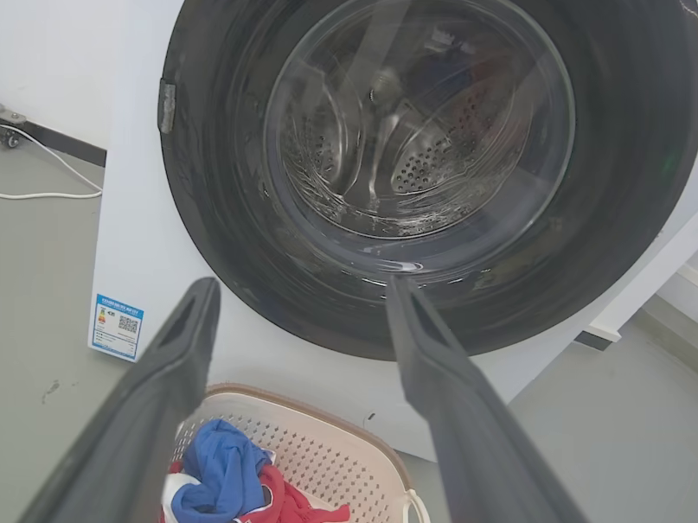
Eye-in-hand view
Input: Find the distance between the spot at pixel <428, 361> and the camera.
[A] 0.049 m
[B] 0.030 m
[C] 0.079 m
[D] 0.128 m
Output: C
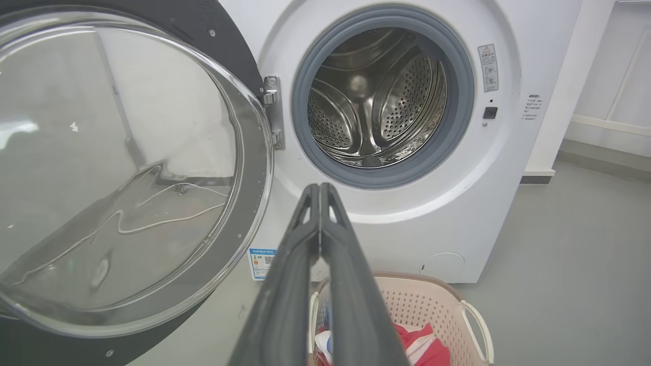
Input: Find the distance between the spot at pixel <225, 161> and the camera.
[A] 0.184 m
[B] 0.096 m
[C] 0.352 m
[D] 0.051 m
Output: C
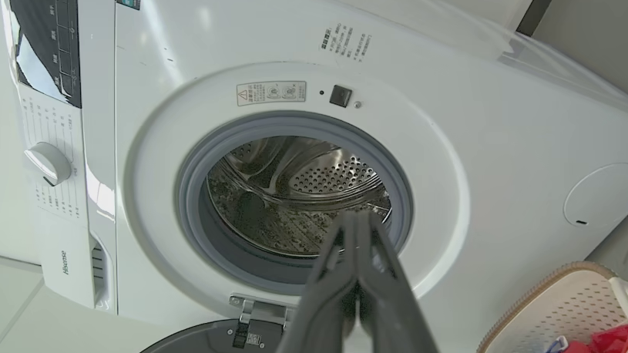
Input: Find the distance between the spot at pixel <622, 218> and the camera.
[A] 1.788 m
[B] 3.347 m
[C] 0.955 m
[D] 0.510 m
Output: D
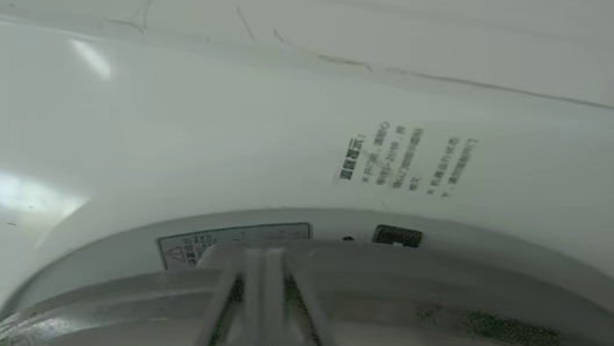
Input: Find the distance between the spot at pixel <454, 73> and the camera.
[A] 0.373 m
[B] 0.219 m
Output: B
